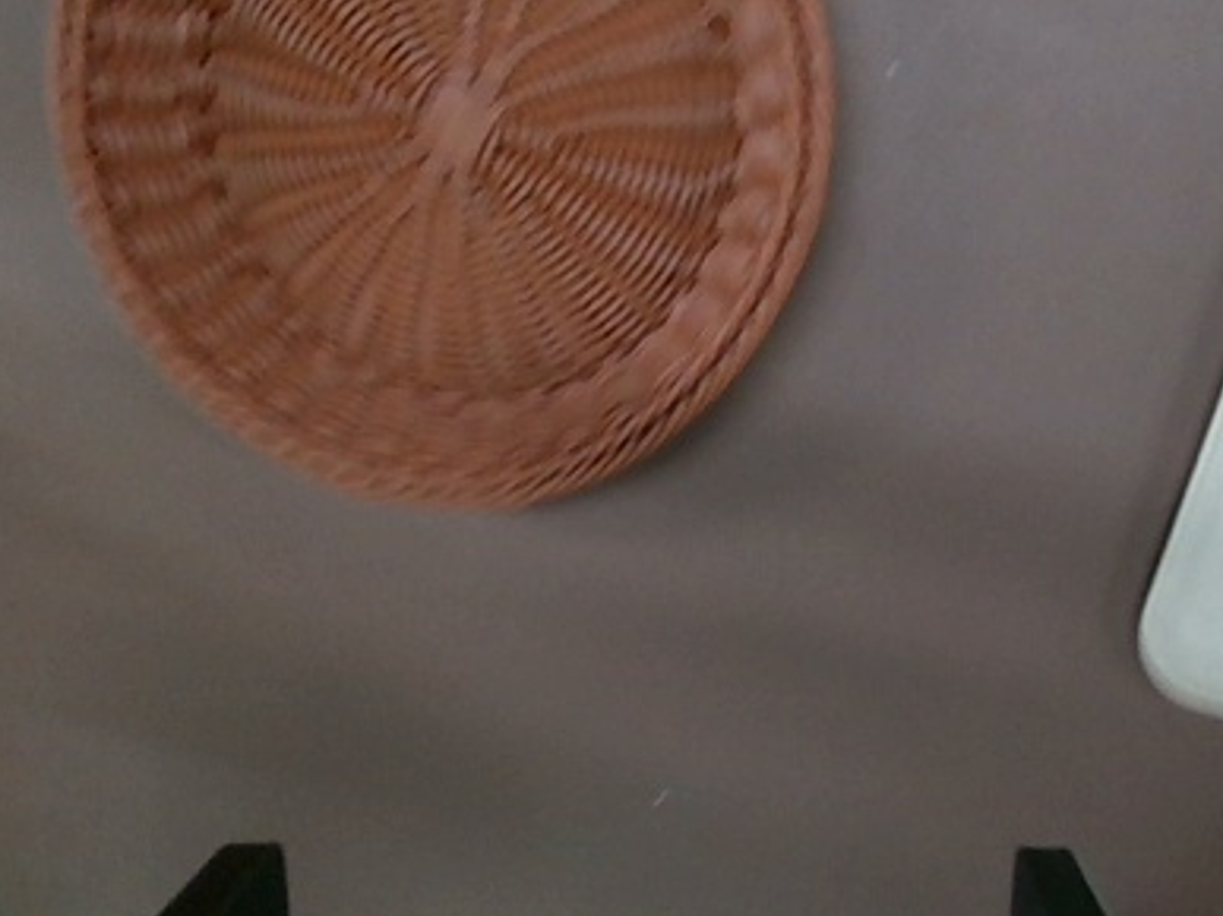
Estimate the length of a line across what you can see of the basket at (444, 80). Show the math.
True span ≈ 29.2 cm
Edges: (55, 99), (832, 99)
Span in pixels = 832 - 55 = 777 px
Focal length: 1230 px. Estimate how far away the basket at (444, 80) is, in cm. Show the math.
Depth = focal length × true span / span in pixels = 1230 × 29.2 / 777 = 46.2 cm
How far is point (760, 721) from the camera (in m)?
0.542
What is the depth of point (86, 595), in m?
0.573
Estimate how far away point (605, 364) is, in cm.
49.7
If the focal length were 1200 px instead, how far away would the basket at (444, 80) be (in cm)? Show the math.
Depth = focal length × true span / span in pixels = 1200 × 29.2 / 777 = 45.1 cm
